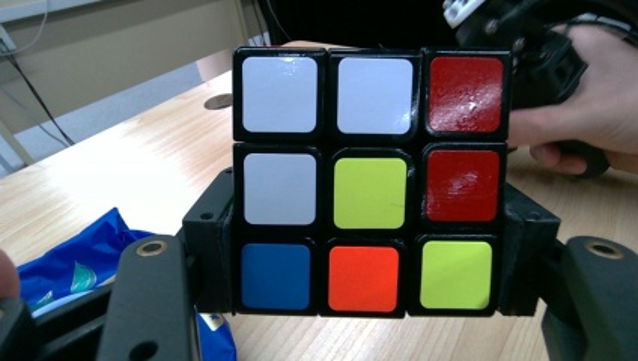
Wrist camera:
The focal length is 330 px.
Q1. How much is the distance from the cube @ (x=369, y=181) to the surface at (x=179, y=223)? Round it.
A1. 0.24 meters

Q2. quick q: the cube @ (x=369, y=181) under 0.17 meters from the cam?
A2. yes

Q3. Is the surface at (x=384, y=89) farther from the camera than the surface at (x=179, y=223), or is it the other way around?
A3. the surface at (x=179, y=223)

